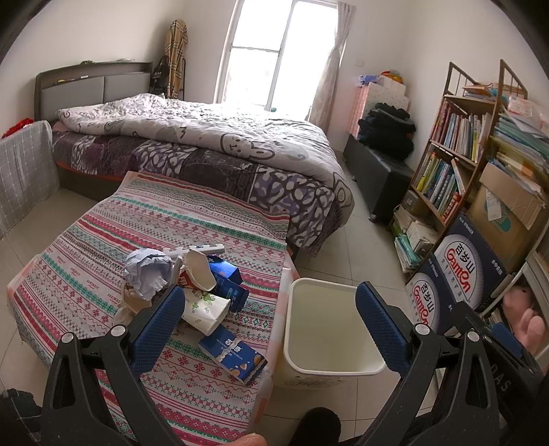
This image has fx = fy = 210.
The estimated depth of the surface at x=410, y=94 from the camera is 1.489 m.
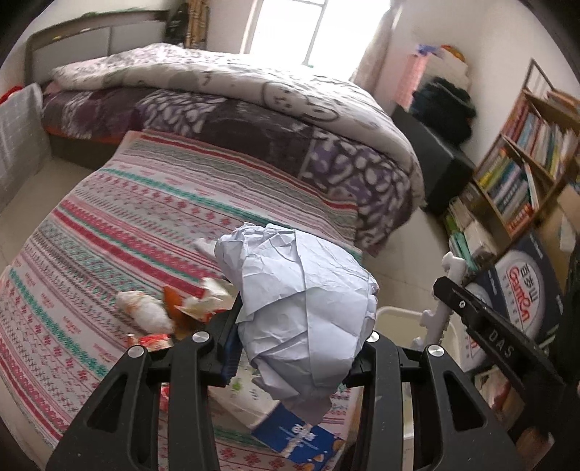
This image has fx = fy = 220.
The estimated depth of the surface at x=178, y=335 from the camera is 0.222 m.
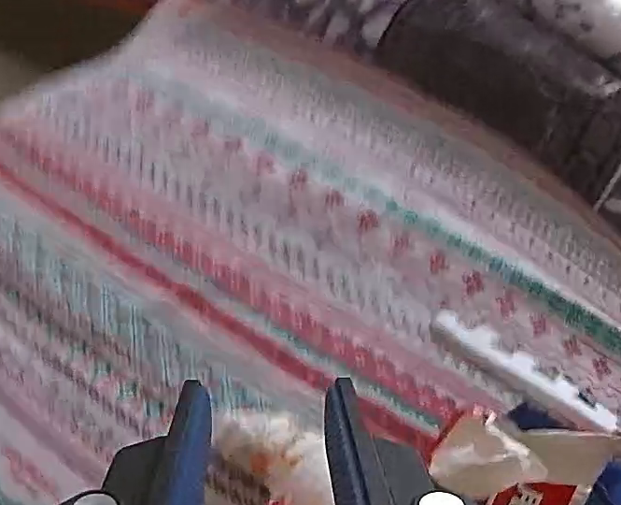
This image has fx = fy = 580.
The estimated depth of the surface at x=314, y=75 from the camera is 0.532 m.
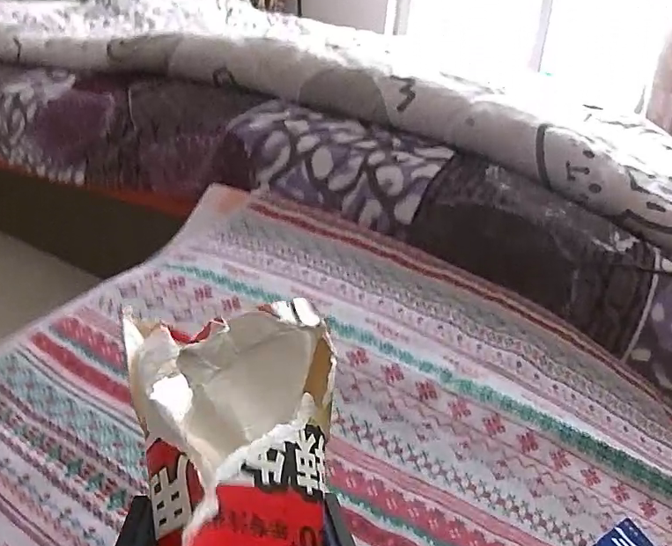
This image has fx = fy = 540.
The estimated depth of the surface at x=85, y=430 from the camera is 0.305 m.
